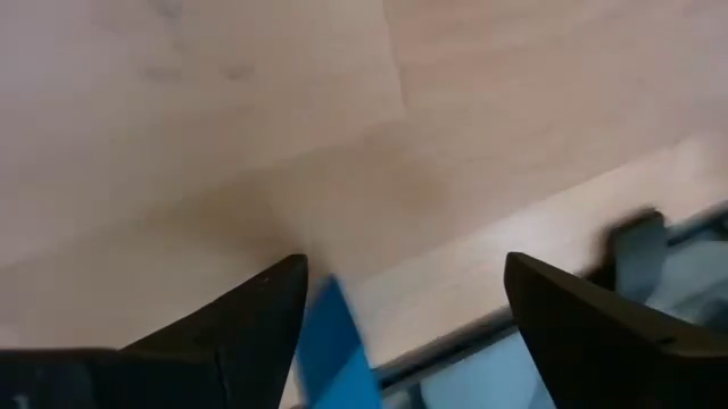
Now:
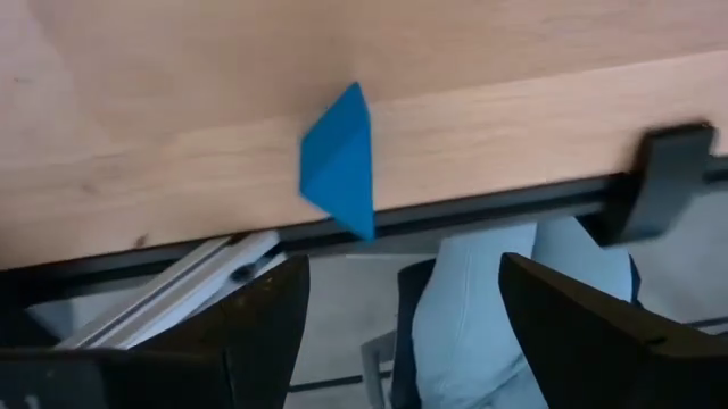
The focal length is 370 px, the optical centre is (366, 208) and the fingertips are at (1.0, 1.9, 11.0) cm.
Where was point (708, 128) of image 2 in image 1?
[659, 214]
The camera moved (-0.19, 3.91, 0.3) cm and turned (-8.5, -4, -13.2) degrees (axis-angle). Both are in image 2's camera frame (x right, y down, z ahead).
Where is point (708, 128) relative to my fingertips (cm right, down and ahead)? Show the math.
Match in image 1: (659, 214)
Lens distortion: small
Corrected for the turn = (659, 214) rotated by (8.5, 4, 13.2) degrees = (698, 232)
Shift in y = 232 - 128 = 104 px
Pixels from centre = 232 - 208 = 24 px
Depth = (focal length · move down - pixels from centre · move ahead) / shift = (370 · 3.91 - 24 · 0.3) / 104 = (1446.7 - 7.2) / 104 = 1439.5 / 104 = 13.8 cm
Right of the camera = (x - centre x) · depth / focal length = (708 - 366) · 13.8 / 370 = 12.8 cm
Down from the camera = (y - centre y) · depth / focal length = (128 - 208) · 13.8 / 370 = -3.0 cm
From the fingertips = (right, down, depth) - fingertips = (12.8, -3.0, 13.8) - (1.0, 1.9, 11.0) = (11.8, -4.9, 2.8) cm
Would the fingertips close on that exact spot? no
